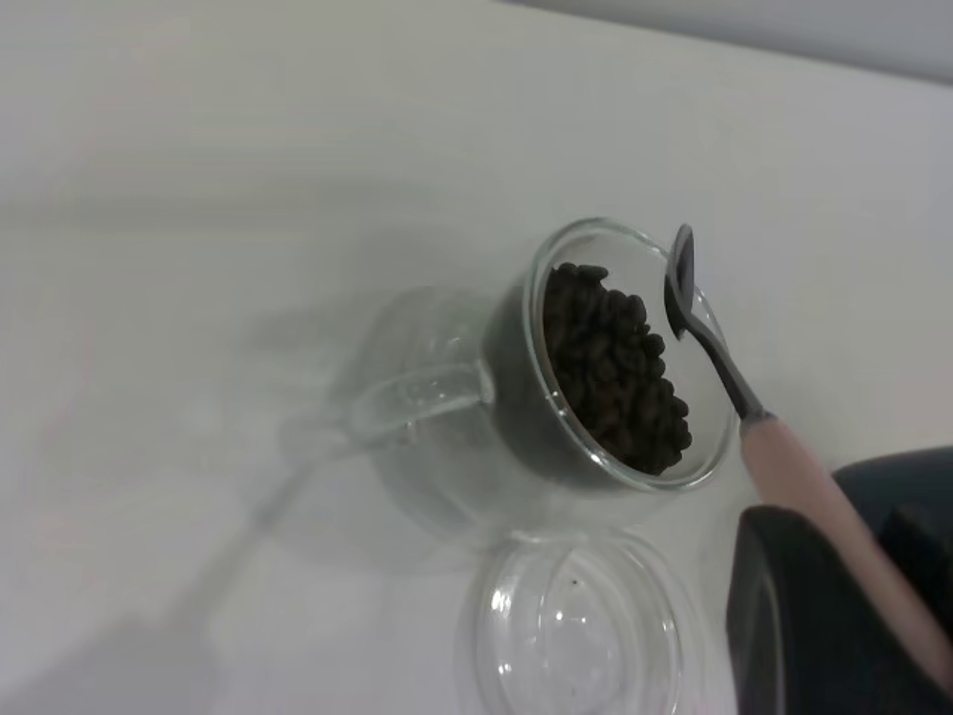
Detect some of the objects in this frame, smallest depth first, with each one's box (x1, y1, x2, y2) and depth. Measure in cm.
clear glass mug: [350, 219, 736, 492], 25.8 cm
coffee bean: [578, 265, 609, 283], 28.9 cm
coffee bean: [642, 334, 666, 358], 29.5 cm

